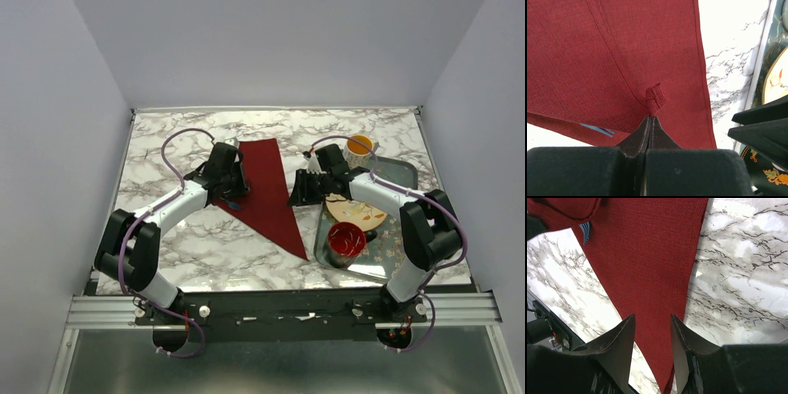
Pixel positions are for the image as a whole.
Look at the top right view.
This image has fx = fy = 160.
Is it the case that the spot at pixel (693, 25) lies farther from the camera than the blue utensil at (598, 130)?
[1] Yes
[2] No
Answer:
[1]
What's the distance to the spot at pixel (766, 40) from the camera position?
[1] 52.8 centimeters
[2] 30.7 centimeters
Answer:
[2]
How much distance separates the camera from the spot at pixel (663, 27)?
[1] 22.4 centimeters
[2] 10.9 centimeters
[3] 46.4 centimeters
Answer:
[1]
Camera distance of the spot at pixel (589, 101)?
[1] 19.9 centimeters
[2] 178.2 centimeters
[3] 85.9 centimeters
[4] 41.4 centimeters
Answer:
[1]
